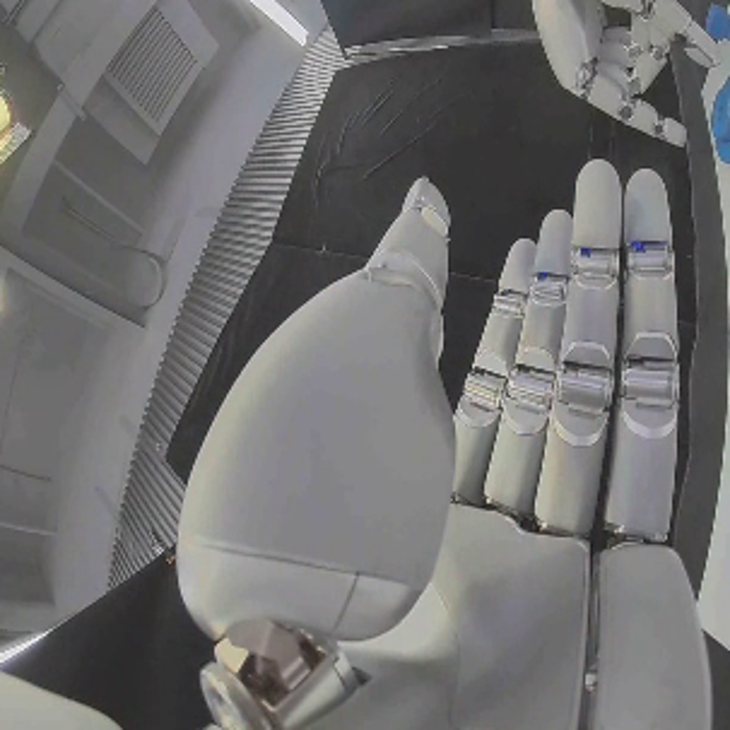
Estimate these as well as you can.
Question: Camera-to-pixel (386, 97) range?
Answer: Measured from the camera, pixel (386, 97) is 1031 millimetres away.

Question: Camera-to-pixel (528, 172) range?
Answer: Measured from the camera, pixel (528, 172) is 707 millimetres away.

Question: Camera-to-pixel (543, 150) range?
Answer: Measured from the camera, pixel (543, 150) is 694 millimetres away.

